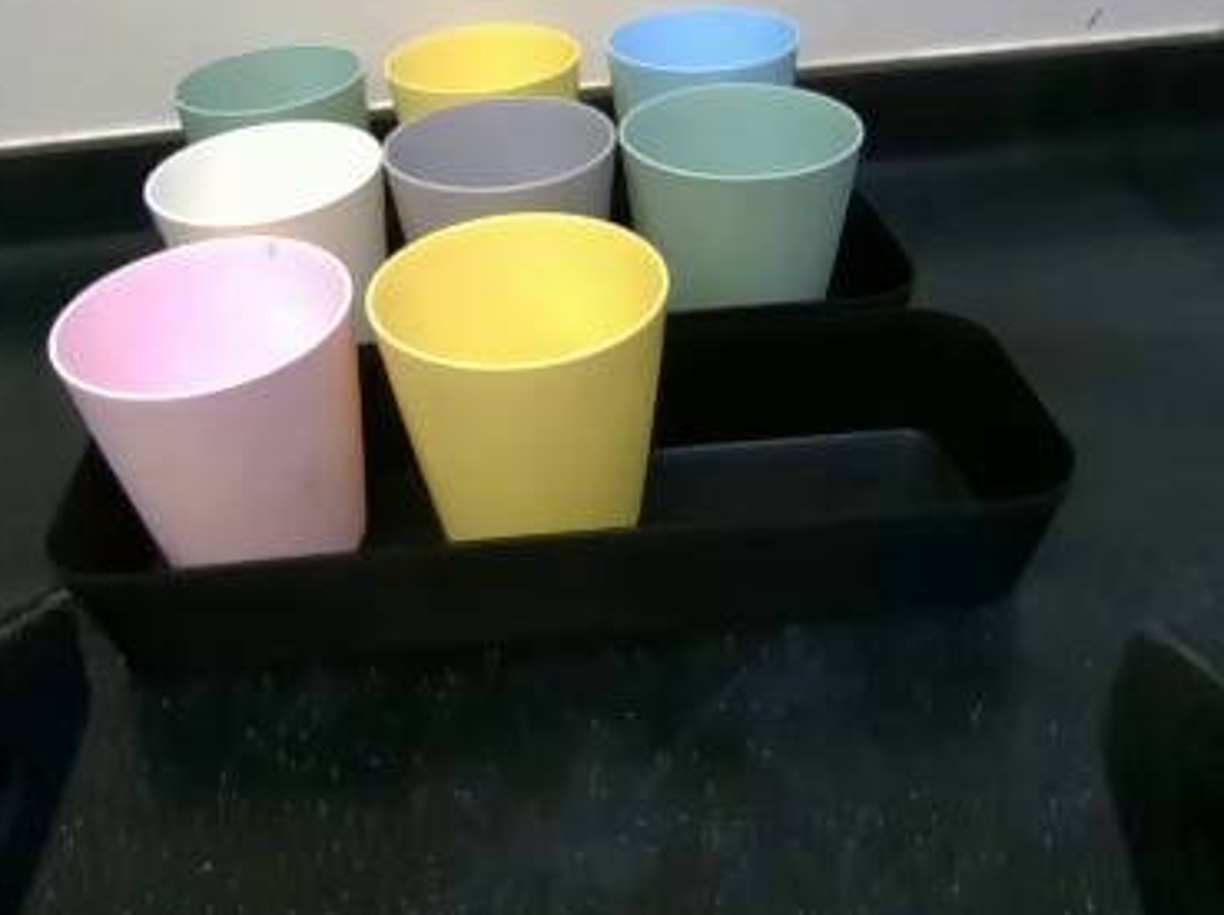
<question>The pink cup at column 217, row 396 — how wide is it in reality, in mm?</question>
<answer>I'd say 67 mm.</answer>
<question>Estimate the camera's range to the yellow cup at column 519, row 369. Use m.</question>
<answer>Around 0.242 m.</answer>
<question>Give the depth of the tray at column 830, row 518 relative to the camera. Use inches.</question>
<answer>The depth is 10.1 in.</answer>
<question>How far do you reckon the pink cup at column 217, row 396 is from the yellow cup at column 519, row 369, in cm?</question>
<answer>Approximately 7.0 cm.</answer>
